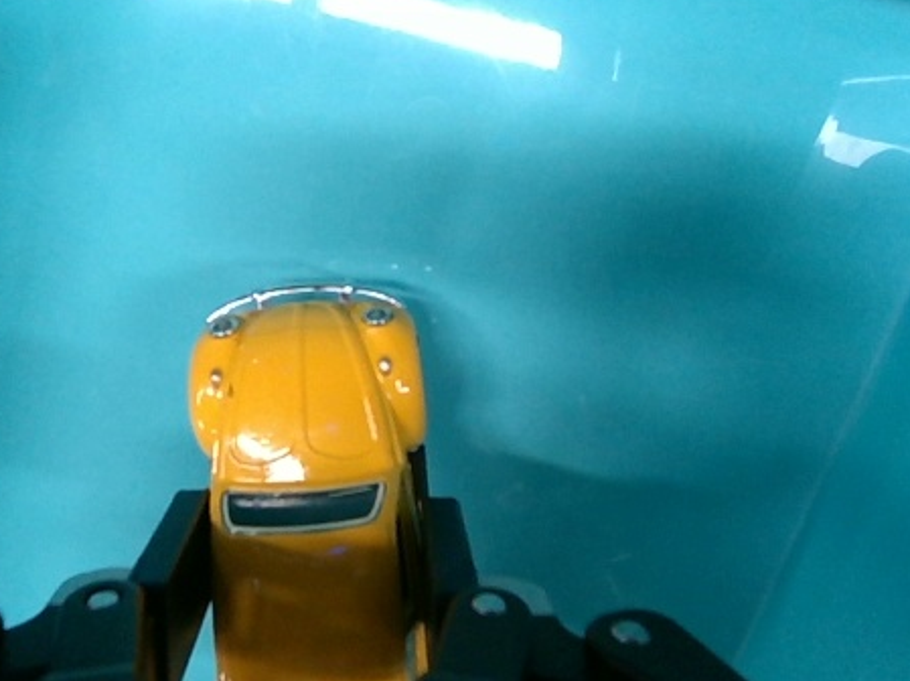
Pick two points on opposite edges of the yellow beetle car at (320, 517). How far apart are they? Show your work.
True span ≈ 3.8 cm
Edges: (214, 521), (418, 514)
Span in pixels = √((418 - 214)² + (521 - 514)²) = 204 px
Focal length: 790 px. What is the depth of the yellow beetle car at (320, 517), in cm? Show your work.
Depth = focal length · true span / span in pixels = 790 · 3.8 / 204 = 14.7 cm
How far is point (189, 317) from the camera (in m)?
0.203
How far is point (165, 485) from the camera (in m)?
0.214
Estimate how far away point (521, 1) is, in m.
0.173
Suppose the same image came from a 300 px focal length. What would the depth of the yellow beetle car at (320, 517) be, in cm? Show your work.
Depth = focal length · true span / span in pixels = 300 · 3.8 / 204 = 5.6 cm
